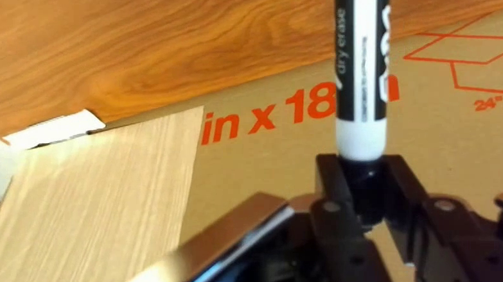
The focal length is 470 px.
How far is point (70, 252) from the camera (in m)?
0.367
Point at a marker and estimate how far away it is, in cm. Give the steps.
Pixel: (360, 5)
Edges: (335, 31), (388, 31)
Span in the image = 388 - 335 = 53 px
Actual span ≈ 1.6 cm
Depth = focal length × actual span / span in the image = 470 × 1.6 / 53 = 14.2 cm
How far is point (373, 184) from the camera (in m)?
0.162
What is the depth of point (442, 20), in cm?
30.8
